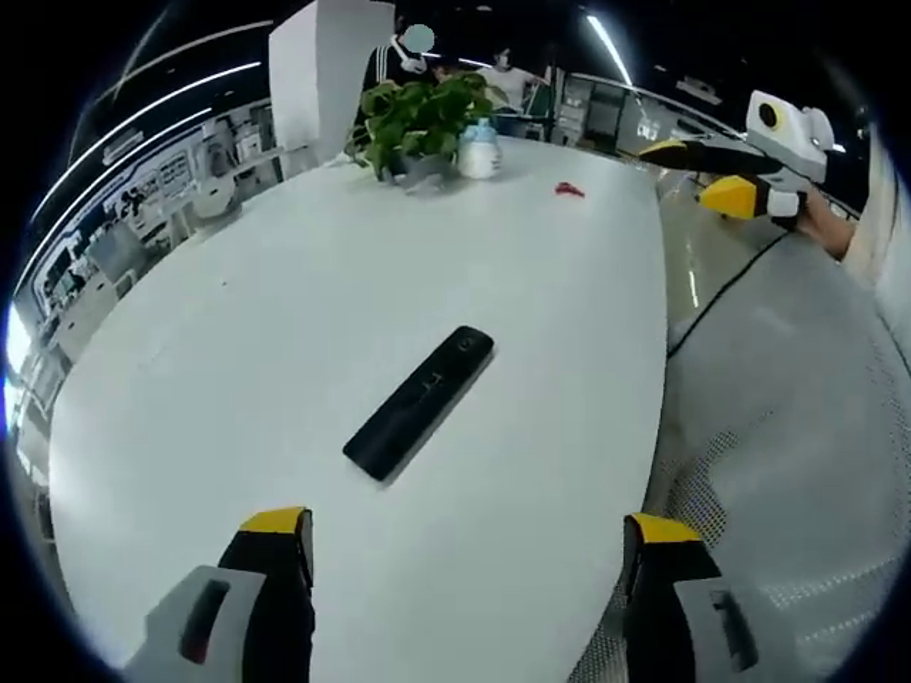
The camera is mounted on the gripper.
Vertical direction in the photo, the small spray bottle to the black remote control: down.
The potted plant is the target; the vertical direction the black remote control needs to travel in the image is up.
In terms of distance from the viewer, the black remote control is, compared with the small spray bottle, closer.
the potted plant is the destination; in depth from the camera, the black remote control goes farther
